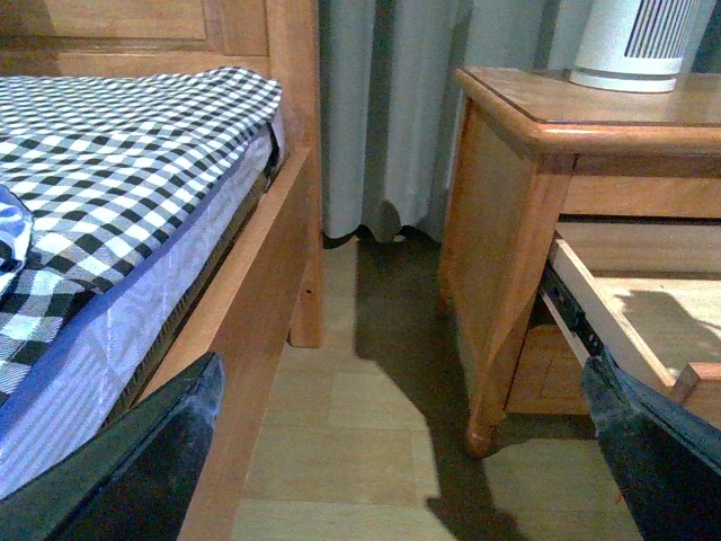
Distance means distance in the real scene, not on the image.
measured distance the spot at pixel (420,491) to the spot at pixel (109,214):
0.538 meters
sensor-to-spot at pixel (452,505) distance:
0.590 meters
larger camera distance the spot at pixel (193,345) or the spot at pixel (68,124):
the spot at pixel (68,124)
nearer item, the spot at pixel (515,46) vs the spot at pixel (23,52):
the spot at pixel (23,52)
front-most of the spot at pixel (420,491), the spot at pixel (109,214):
the spot at pixel (109,214)
